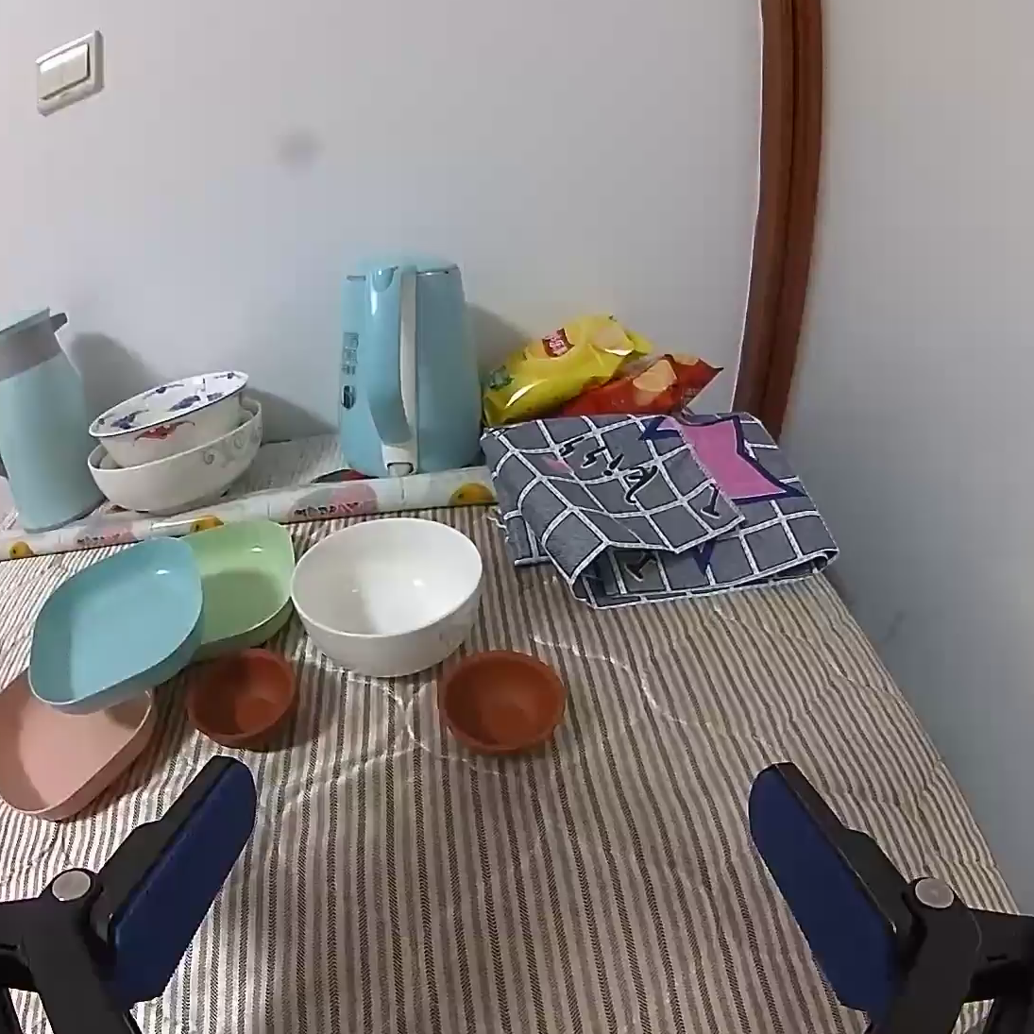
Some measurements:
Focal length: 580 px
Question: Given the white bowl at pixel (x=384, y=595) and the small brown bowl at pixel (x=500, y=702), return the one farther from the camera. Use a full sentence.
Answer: Given the white bowl at pixel (x=384, y=595) and the small brown bowl at pixel (x=500, y=702), the farther one from the lens is the white bowl.

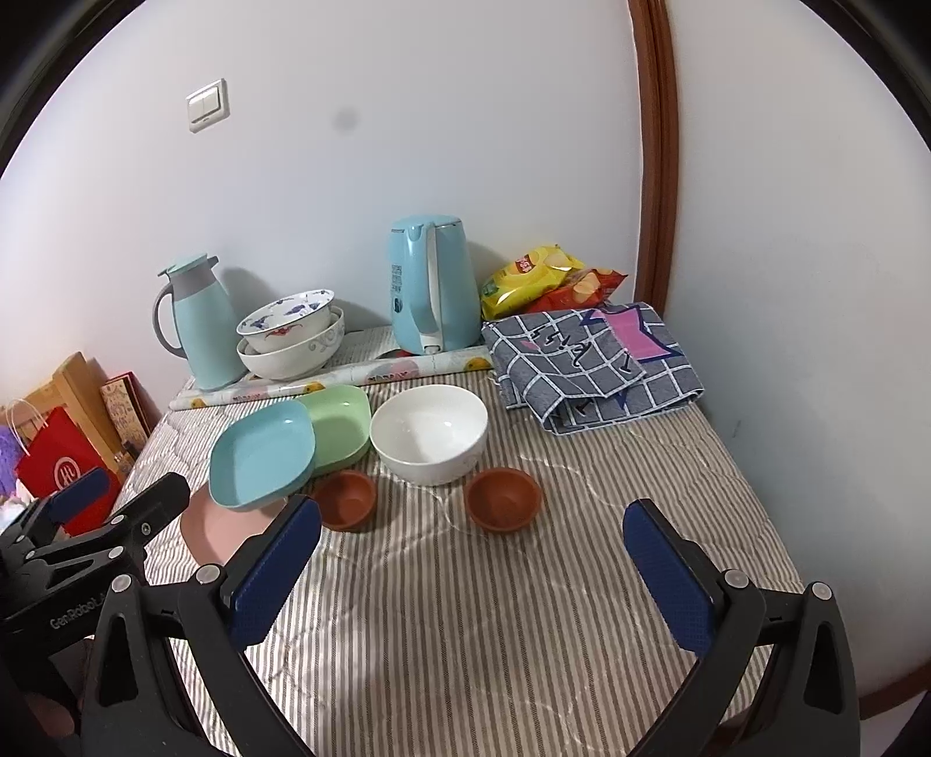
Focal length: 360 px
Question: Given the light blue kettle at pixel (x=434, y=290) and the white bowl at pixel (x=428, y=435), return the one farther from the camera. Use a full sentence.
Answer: Given the light blue kettle at pixel (x=434, y=290) and the white bowl at pixel (x=428, y=435), the farther one from the lens is the light blue kettle.

